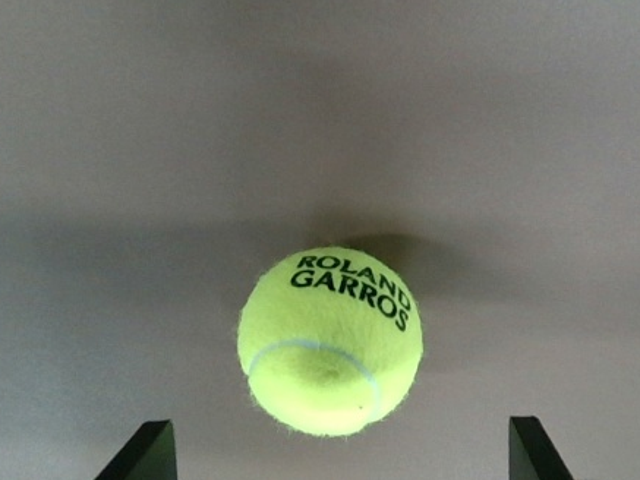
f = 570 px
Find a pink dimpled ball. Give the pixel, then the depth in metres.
not visible
